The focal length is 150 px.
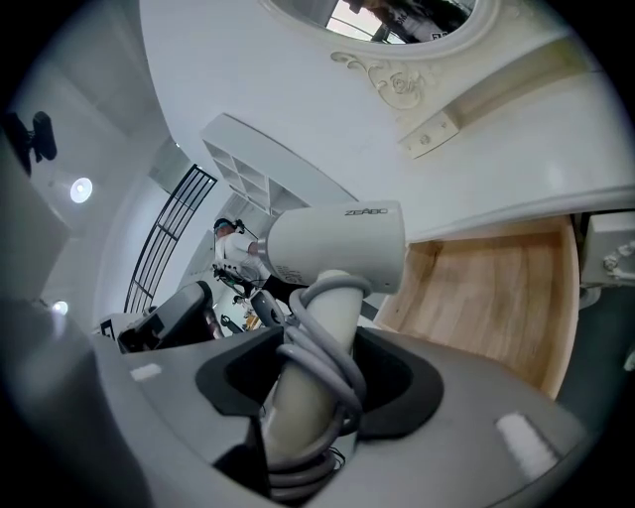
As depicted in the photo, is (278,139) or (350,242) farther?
(278,139)

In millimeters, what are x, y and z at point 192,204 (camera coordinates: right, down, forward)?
(-2662, -1049, 2598)

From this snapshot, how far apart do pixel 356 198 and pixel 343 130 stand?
0.509 metres

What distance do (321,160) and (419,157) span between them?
0.627 m

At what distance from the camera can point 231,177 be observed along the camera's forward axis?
1.378m

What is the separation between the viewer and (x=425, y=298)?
28.9 centimetres

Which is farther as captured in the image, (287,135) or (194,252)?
(194,252)

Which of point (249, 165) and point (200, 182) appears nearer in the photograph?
point (249, 165)

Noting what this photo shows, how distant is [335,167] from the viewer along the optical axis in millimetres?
835

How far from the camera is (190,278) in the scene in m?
2.802

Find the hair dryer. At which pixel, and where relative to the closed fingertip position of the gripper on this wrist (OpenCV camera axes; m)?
(337, 248), offset (0.021, -0.057, -0.004)

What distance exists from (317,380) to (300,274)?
0.240ft

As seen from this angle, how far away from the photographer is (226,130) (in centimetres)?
77.0

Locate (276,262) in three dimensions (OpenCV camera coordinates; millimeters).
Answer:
(-33, 7, 119)

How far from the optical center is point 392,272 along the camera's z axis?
9.6 centimetres

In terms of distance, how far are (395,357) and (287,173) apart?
103.4cm

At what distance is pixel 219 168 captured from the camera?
1.198 m

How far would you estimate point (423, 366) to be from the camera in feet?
0.159
